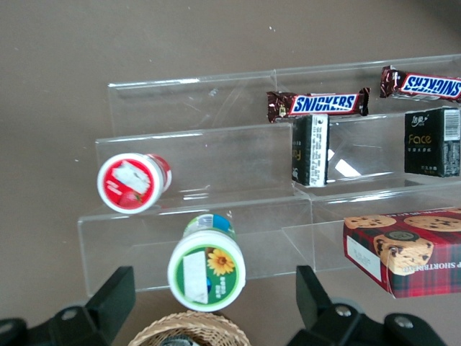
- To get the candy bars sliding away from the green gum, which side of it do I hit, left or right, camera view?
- Left.
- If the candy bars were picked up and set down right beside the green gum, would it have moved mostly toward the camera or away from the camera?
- Toward the camera.
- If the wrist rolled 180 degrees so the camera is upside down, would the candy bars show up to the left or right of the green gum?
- Left.
